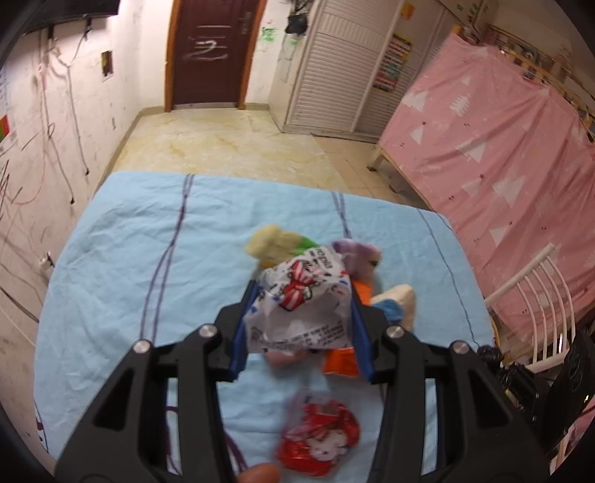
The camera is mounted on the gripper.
In terms of distance to the camera, between the surface at (x=129, y=224) and the surface at (x=337, y=156) the larger belongs to the surface at (x=337, y=156).
In camera coordinates, the surface at (x=373, y=325) has a depth of 8.1 centimeters.
The surface at (x=336, y=110) lies at a distance from the surface at (x=398, y=272) of about 213.4 centimeters.
Measured from the camera, the closer of the surface at (x=336, y=110) and the surface at (x=477, y=247) is the surface at (x=477, y=247).
In the comparison between the surface at (x=398, y=272) and the surface at (x=272, y=166), the closer to the camera is the surface at (x=398, y=272).
The surface at (x=373, y=325) and the surface at (x=129, y=224) sit about 25.4 centimeters from each other.
